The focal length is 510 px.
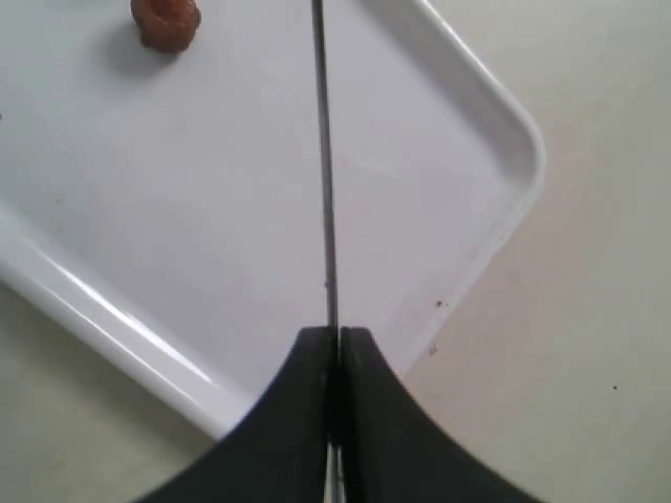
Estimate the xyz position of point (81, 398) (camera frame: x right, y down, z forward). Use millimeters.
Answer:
(-92, 63, 191)

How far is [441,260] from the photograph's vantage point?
0.235m

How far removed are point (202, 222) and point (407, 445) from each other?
0.149 metres

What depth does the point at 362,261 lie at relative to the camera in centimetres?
22.3

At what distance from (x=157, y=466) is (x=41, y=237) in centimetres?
9.6

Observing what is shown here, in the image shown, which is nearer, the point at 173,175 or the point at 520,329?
the point at 173,175

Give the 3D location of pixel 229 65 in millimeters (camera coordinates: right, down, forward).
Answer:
(-41, -65, 206)

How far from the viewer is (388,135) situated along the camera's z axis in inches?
8.94

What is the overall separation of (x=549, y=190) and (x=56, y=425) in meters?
0.234

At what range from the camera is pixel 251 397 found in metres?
0.208

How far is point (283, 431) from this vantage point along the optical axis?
2.93 inches

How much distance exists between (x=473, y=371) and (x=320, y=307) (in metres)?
0.081

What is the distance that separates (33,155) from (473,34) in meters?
0.192

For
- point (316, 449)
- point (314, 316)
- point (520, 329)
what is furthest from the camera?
point (520, 329)

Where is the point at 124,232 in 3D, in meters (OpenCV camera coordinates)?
(-0.078, 0.001, 0.195)

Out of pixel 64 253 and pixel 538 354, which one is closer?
pixel 64 253

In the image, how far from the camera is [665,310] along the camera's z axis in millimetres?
275

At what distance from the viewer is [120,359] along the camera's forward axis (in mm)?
188

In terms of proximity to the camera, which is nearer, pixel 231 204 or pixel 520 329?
pixel 231 204

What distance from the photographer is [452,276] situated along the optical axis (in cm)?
23.5

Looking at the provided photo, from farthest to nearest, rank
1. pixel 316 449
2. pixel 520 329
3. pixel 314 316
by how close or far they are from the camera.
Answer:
pixel 520 329, pixel 314 316, pixel 316 449

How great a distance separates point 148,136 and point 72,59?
3.7cm

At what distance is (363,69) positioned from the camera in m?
0.224
